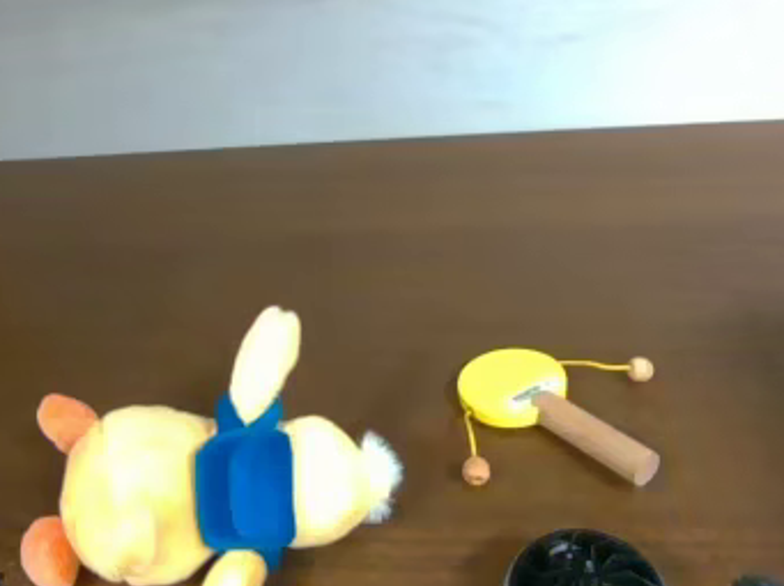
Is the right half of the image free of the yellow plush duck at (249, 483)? yes
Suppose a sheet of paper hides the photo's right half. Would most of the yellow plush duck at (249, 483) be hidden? no
